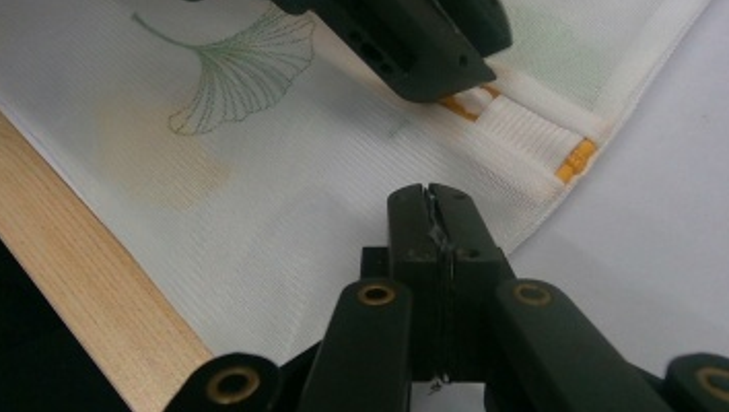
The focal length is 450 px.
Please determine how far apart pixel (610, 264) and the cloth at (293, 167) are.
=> 8.3 centimeters.
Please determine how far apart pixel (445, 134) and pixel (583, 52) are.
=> 4.5 centimeters.
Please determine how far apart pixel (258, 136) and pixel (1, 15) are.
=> 11.9 centimeters.
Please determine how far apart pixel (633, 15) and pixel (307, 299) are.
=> 11.7 centimeters.
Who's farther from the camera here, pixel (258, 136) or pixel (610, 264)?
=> Pixel (258, 136).
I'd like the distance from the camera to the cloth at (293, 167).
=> 12.4 centimeters.
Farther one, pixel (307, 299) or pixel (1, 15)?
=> Pixel (1, 15).
